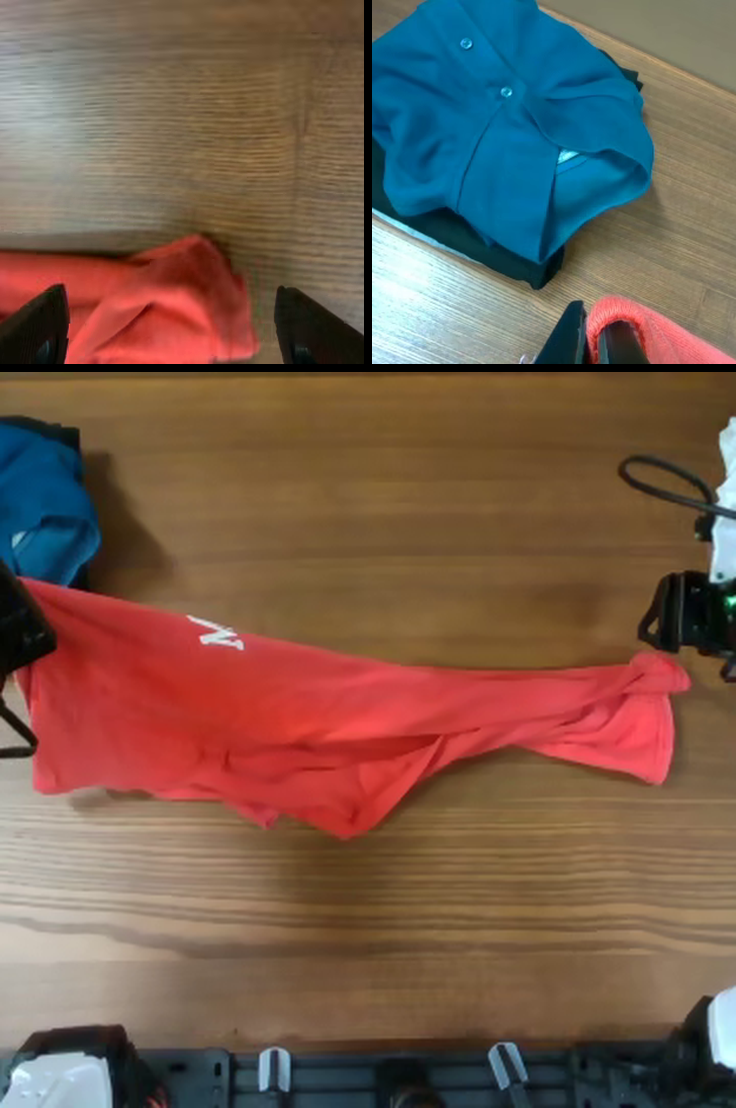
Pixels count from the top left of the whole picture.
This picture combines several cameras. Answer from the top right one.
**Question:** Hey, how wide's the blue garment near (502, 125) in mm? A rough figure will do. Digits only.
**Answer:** 238

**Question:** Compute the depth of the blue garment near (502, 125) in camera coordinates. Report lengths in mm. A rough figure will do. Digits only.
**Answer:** 332

